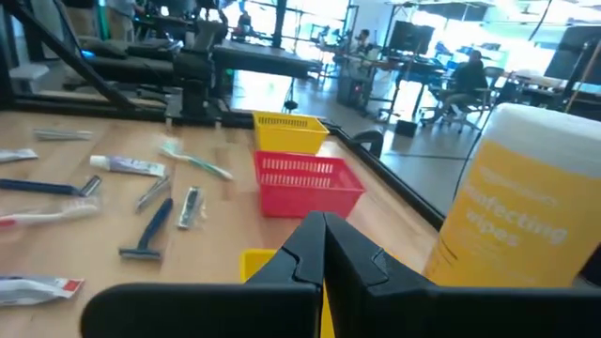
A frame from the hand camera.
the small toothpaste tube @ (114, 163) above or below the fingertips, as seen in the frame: Above.
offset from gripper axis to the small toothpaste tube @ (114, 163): 28.3 centimeters to the left / 9.3 centimeters down.
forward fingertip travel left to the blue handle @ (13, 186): 24.6 centimeters.
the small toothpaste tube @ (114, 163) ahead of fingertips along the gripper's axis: 32.7 centimeters.
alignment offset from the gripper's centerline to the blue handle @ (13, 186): 36.3 centimeters to the left / 9.4 centimeters down.
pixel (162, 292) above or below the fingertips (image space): Below.
